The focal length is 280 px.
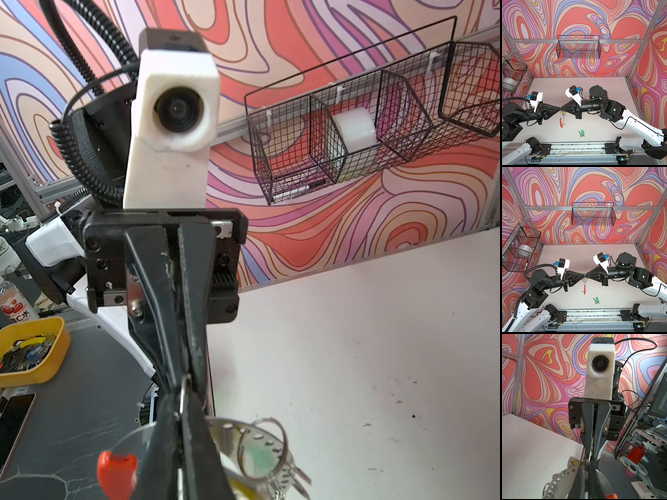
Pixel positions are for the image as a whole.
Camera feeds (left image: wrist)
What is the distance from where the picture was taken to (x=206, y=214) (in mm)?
174

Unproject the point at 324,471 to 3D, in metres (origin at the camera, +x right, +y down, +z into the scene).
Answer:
(0.100, 0.303, 0.454)

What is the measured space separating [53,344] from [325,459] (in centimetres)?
59.8

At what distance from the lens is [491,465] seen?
1.519ft

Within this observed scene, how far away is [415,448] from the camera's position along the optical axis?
47.7 cm

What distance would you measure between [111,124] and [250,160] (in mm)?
472

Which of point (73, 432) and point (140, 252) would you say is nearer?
point (140, 252)

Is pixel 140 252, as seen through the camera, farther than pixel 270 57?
No

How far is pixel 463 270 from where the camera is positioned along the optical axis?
2.390 ft

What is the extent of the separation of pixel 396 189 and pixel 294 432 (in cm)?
56.2

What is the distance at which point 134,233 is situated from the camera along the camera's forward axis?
5.32 inches

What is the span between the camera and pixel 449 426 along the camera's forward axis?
0.499m

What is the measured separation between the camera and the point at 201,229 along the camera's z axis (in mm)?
149

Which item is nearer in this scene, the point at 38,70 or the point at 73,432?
the point at 38,70

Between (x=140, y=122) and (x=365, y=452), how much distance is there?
53.1 centimetres

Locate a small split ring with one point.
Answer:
[184, 390]

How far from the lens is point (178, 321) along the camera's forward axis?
11.2 cm

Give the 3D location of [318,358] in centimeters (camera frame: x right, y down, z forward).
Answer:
(12.0, 19.6, 59.3)
